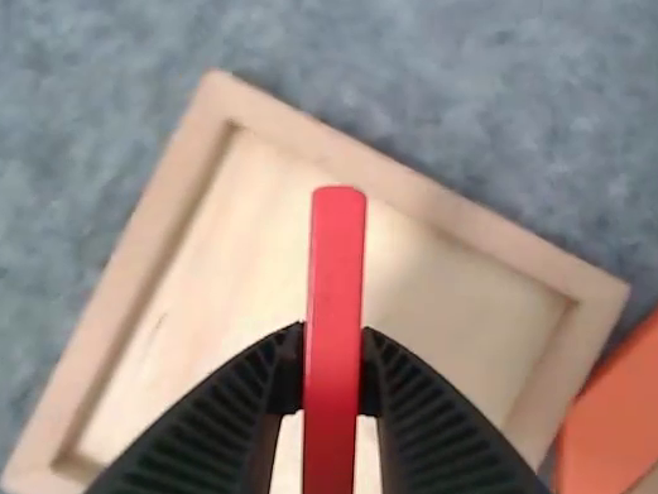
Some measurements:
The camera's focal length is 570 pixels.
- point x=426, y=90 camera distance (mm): 164
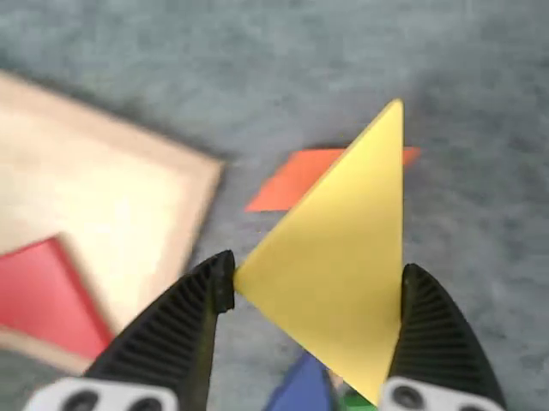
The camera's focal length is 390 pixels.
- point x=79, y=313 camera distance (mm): 181
